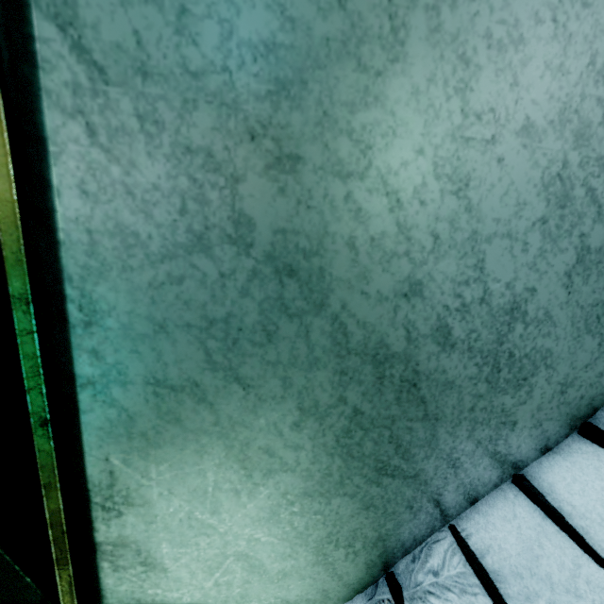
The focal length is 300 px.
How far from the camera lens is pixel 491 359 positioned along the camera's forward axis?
684mm

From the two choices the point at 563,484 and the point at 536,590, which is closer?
the point at 536,590

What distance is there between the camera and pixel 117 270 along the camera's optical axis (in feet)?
1.73

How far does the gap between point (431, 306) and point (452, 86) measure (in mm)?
397

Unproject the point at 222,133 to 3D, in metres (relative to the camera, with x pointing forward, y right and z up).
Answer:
(0.49, -0.13, 0.28)

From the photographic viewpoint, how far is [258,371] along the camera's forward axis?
61cm

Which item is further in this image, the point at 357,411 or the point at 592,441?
the point at 592,441

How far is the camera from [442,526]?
80 centimetres

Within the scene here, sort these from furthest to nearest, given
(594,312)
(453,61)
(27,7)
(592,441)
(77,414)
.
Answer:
(592,441)
(594,312)
(77,414)
(453,61)
(27,7)

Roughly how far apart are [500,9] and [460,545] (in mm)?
1121

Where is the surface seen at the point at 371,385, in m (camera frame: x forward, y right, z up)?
(0.66, 0.15, -0.18)

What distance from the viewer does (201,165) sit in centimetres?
50

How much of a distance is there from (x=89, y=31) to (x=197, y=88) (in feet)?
0.52

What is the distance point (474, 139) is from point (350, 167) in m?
0.24

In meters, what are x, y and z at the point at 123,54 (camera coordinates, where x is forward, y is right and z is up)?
(0.45, -0.27, 0.37)

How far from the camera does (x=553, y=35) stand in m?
0.52

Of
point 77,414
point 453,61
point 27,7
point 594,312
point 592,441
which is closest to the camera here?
point 27,7

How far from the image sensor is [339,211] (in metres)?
0.55

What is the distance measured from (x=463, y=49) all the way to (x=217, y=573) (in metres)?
1.21

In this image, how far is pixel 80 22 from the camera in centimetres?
43

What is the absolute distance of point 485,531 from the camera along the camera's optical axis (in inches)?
29.2

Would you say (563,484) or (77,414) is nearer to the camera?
(77,414)

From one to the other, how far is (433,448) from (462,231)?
0.51 meters
